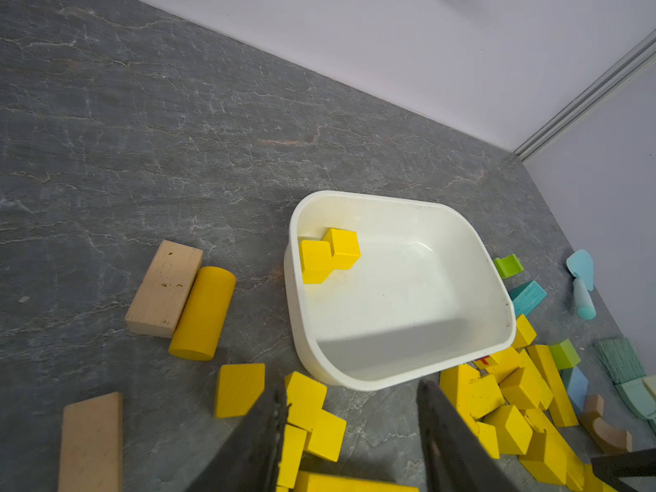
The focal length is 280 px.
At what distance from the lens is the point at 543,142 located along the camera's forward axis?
0.707 m

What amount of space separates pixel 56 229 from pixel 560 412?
1.761 feet

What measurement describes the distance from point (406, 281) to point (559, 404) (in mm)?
238

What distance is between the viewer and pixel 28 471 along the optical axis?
0.537 ft

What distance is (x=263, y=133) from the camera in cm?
35.8

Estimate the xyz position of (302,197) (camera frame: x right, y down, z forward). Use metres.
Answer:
(-0.029, -0.055, 0.335)

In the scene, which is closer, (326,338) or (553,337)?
(326,338)

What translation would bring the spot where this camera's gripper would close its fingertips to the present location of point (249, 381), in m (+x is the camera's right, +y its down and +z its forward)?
(-0.060, 0.039, 0.101)

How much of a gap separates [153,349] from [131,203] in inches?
4.77

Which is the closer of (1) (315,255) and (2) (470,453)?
(2) (470,453)

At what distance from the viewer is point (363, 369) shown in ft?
0.863

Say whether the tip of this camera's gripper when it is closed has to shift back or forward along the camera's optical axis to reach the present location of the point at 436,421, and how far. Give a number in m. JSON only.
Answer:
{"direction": "back", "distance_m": 0.022}

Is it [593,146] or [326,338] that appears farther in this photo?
[593,146]

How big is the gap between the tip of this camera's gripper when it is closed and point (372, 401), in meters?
0.182

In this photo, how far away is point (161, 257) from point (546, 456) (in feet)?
1.284

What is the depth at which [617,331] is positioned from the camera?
0.504m

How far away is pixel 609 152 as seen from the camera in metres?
0.590

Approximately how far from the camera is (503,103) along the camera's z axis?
627 millimetres

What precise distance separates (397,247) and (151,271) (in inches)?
10.43

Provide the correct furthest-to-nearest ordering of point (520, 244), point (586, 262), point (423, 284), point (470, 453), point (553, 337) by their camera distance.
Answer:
point (586, 262), point (520, 244), point (553, 337), point (423, 284), point (470, 453)

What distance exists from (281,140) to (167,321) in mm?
252

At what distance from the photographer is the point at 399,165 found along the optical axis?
0.458 meters

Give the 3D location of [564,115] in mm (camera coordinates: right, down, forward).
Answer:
(611, -316, 668)

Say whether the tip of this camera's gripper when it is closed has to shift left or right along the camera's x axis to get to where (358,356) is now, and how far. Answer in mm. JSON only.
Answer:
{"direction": "right", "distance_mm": 24}

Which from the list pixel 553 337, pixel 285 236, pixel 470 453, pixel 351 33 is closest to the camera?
pixel 470 453

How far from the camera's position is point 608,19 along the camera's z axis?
51.2 centimetres

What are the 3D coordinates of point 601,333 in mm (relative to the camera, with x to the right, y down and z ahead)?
(504, 150, 476)
